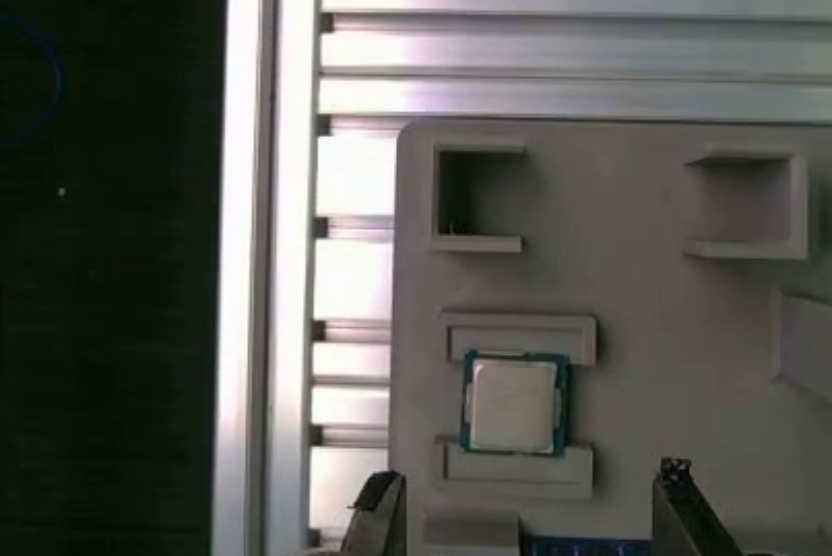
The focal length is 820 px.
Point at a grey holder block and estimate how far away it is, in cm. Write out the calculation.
Pixel: (471, 331)
Edges: (446, 335), (594, 340)
Size in pixels = sqrt((594 - 446)^2 + (340 - 335)^2) = 148 px
Physical size ≈ 5.4 cm
Distance = focal length * physical size / size in pixels = 820 * 5.4 / 148 = 29.9 cm
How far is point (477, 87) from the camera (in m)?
0.319
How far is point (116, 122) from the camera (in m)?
1.189
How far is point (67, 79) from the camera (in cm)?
119.3
